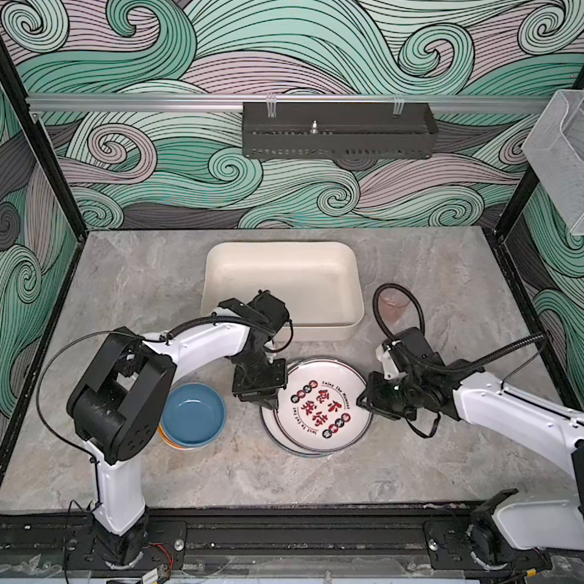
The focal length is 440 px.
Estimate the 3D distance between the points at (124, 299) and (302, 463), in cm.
57.1
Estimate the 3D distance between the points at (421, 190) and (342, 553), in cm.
87.8
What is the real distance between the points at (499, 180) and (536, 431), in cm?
85.0
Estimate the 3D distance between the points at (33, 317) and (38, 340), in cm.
6.1
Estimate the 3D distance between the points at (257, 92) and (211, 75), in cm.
10.6
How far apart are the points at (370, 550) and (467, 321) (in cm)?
55.3
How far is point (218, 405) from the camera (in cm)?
81.8
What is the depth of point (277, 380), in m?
0.797
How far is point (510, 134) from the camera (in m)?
1.068
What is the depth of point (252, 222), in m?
1.275
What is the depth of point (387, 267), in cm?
117.7
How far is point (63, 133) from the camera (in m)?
1.057
